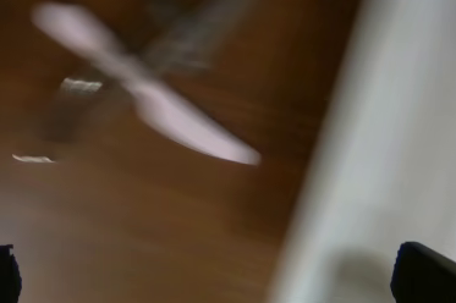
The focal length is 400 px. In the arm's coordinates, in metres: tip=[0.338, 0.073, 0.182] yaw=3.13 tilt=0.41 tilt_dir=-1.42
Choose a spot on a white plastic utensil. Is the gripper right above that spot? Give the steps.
White plastic utensil: at (70, 25)
Going straight down, the gripper lands at: (227, 159)
Error right in the image ≈ -0.117 m
Error up in the image ≈ 0.097 m
Image right, in the arm's axes = (cos(yaw), sin(yaw)) = (cos(3.13), sin(3.13)) = (-1.000, 0.012)
Image up, in the arm's axes = (-sin(yaw), cos(yaw)) = (-0.012, -1.000)
Move = error right × image right + error up × image up = -0.117 × (-1.000, 0.012) + 0.097 × (-0.012, -1.000) = (0.116, -0.098) m
Target = tip + move = (0.338, 0.073) + (0.116, -0.098) = (0.454, -0.025) m
Distance to move = √(0.116² + (-0.098)²) = 0.152 m
Lined up (within 0.02 m)? 0.152 ≥ 0.02, so no
